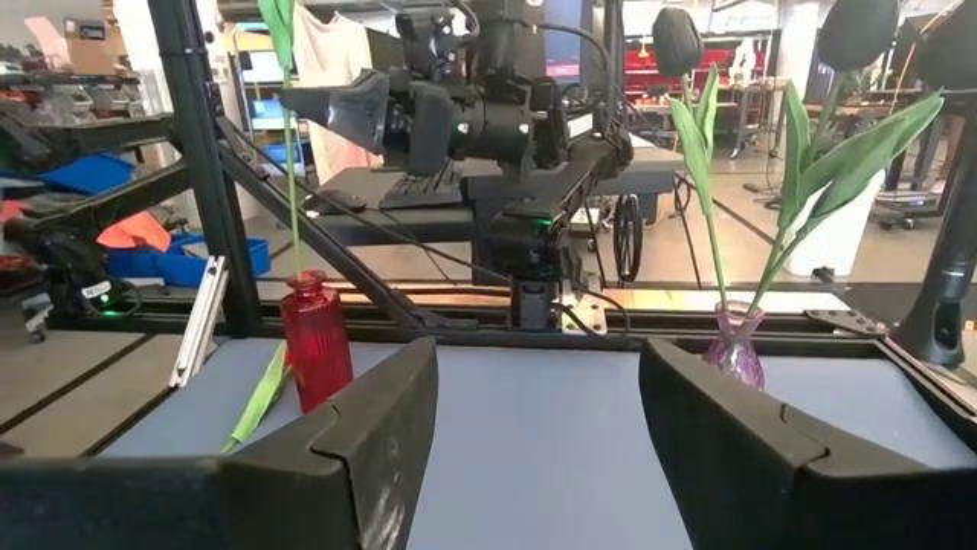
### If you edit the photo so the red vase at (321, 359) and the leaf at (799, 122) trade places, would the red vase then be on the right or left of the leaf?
Right.

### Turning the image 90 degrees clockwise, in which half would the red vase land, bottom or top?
Top.

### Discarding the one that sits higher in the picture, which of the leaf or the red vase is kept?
The red vase.

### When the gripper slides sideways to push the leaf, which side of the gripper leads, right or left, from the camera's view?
Right.

